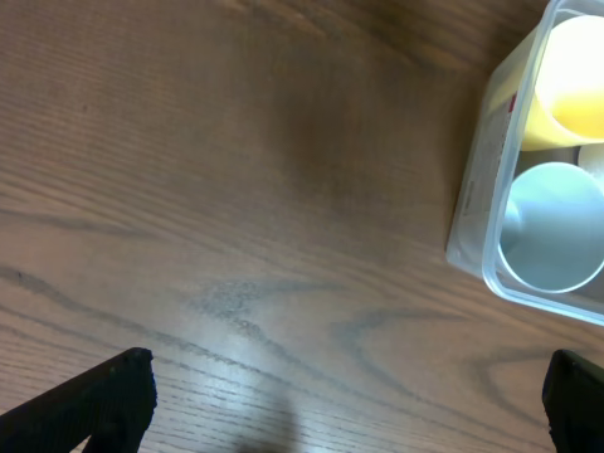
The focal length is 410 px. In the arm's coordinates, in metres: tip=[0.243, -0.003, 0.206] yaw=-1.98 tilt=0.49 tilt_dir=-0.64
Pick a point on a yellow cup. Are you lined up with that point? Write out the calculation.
Yellow cup: at (594, 89)
Spot straight below the gripper: (307, 278)
Offset right in the picture: about 0.184 m
Offset up in the picture: about 0.130 m
Picture right, in the arm's axes = (cos(yaw), sin(yaw)) = (cos(-1.98), sin(-1.98)) = (-0.398, -0.917)
Picture up, in the arm's axes = (-sin(yaw), cos(yaw)) = (0.917, -0.398)
Move = offset right * picture right + offset up * picture up = 0.184 * (-0.398, -0.917) + 0.130 * (0.917, -0.398) = (0.046, -0.220) m
New position = tip + move = (0.243, -0.003) + (0.046, -0.220) = (0.289, -0.223) m
Length of the move = sqrt(0.046^2 + (-0.220)^2) = 0.225 m
Lined up (within 0.02 m)? 0.225 >= 0.02, so no
